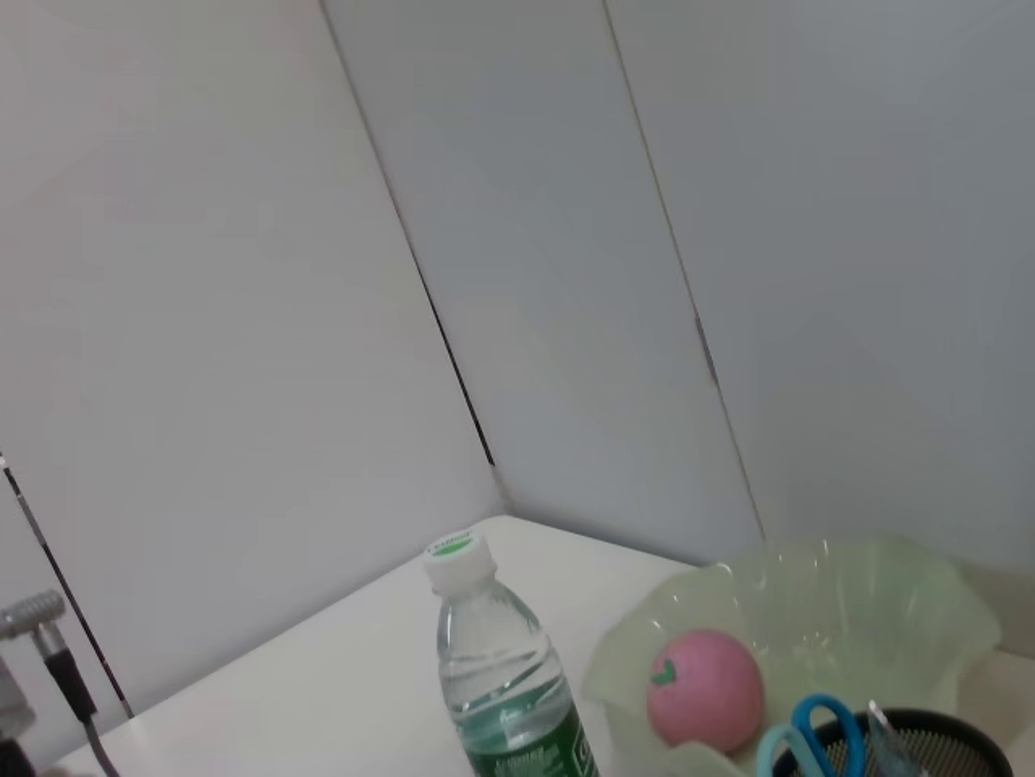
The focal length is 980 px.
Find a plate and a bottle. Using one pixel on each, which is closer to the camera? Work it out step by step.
Plate: pixel (859, 606), depth ≈ 58.2 cm
Bottle: pixel (494, 680), depth ≈ 46.8 cm
Comparison: 46.8 < 58.2
Closer to the camera: bottle
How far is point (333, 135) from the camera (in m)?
0.913
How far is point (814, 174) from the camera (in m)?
0.519
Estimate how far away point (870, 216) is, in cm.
50.1
